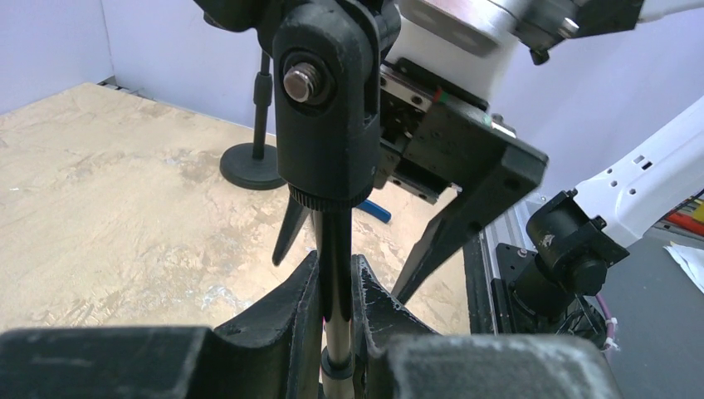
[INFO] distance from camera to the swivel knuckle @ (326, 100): 6.9 centimetres
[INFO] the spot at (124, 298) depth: 34.5 centimetres
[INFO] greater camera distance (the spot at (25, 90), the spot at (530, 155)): the spot at (25, 90)
